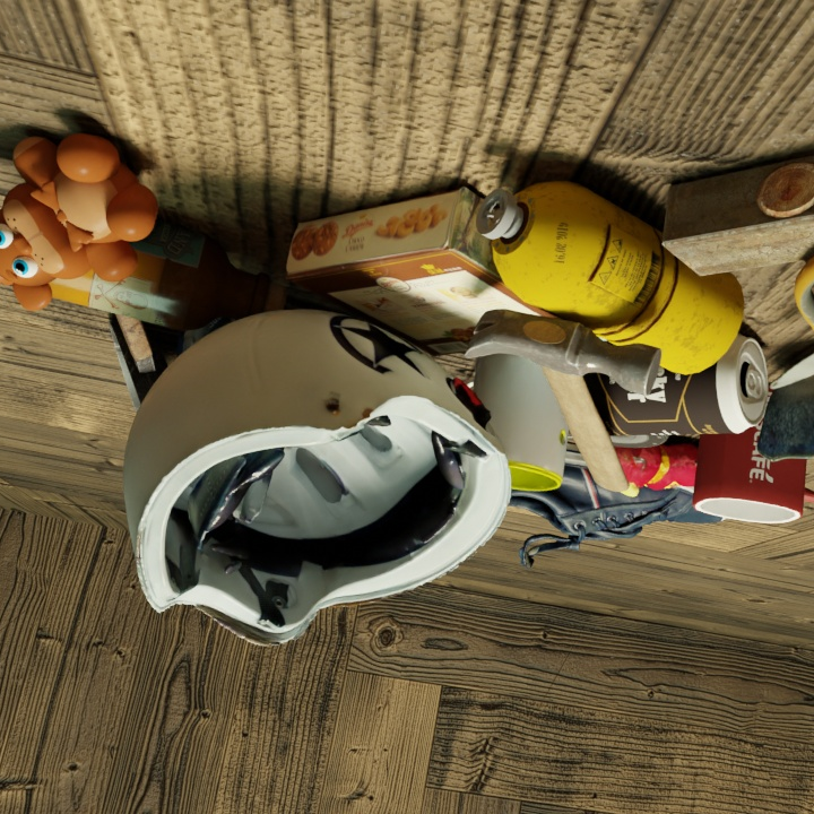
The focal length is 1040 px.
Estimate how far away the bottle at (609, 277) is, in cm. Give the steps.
Edge pixels: (481, 201), (731, 343)
True span across the view ~ 16.0 cm
Span in pixels = sqrt((731 - 481)**2 + (343 - 201)**2) = 288 px
Depth = focal length * true span / span in pixels = 1040 * 16.0 / 288 = 57.8 cm
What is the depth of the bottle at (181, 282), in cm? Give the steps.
Edge pixels: (50, 285), (283, 305)
True span across the view ~ 15.7 cm
Span in pixels = sqrt((283 - 50)**2 + (305 - 285)**2) = 234 px
Depth = focal length * true span / span in pixels = 1040 * 15.7 / 234 = 69.8 cm
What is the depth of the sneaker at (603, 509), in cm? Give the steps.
Edge pixels: (520, 563), (717, 517)
True span across the view ~ 22.0 cm
Span in pixels = sqrt((717 - 520)**2 + (563 - 517)**2) = 202 px
Depth = focal length * true span / span in pixels = 1040 * 22.0 / 202 = 113.3 cm
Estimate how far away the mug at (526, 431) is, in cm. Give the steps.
Edge pixels: (499, 354), (552, 490)
True span across the view ~ 11.5 cm
Span in pixels = sqrt((552 - 499)**2 + (490 - 354)**2) = 146 px
Depth = focal length * true span / span in pixels = 1040 * 11.5 / 146 = 81.9 cm
